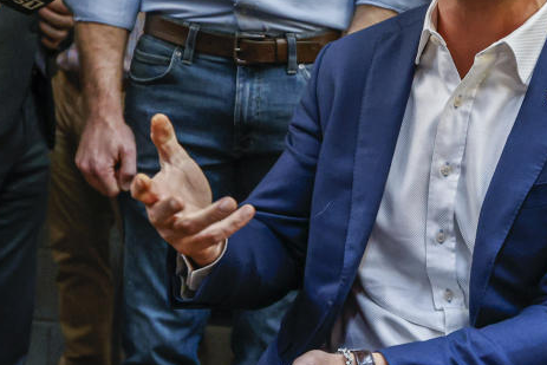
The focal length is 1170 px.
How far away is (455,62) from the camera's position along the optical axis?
6.35ft

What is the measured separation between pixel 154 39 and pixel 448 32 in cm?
80

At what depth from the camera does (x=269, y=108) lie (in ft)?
7.93

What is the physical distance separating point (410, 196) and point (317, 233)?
0.53 ft

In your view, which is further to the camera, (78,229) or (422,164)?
(78,229)

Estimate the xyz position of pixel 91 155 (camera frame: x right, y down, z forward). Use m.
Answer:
(-0.38, -0.06, 2.49)

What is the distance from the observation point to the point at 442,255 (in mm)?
1813

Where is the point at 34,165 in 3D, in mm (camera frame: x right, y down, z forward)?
(-584, -42, 2920)

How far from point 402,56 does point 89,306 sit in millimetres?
2093

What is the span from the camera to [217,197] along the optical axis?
249 centimetres

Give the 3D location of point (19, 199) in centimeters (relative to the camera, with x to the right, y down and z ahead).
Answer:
(-61, 4, 288)

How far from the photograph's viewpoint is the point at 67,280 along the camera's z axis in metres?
3.77

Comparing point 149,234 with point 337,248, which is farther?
point 149,234

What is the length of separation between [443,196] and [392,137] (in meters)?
0.12

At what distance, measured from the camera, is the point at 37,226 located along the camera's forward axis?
9.70 feet

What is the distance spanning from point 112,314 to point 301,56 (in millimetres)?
1654

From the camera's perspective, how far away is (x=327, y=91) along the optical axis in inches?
77.3

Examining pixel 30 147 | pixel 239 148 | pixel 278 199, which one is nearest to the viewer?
pixel 278 199

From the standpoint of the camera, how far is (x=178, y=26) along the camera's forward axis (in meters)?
2.49

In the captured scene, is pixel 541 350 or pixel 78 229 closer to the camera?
pixel 541 350

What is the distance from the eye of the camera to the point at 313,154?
1.95 metres

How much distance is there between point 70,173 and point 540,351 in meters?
2.44

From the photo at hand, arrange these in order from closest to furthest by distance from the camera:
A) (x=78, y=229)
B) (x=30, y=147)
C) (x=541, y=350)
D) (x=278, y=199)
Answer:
(x=541, y=350) → (x=278, y=199) → (x=30, y=147) → (x=78, y=229)
